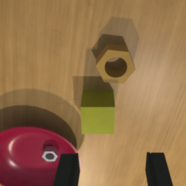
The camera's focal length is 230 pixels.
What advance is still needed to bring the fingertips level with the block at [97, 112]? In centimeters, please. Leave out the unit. 11.6
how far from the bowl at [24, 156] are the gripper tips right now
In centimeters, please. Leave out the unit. 24.3
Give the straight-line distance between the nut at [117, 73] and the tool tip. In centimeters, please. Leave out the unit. 14.5
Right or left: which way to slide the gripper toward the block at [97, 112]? left
